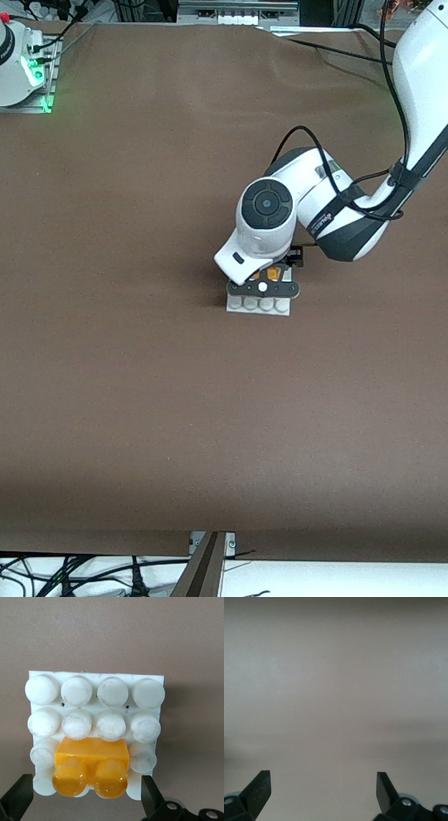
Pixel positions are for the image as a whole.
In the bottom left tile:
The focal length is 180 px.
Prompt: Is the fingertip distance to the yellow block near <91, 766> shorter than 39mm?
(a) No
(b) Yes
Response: b

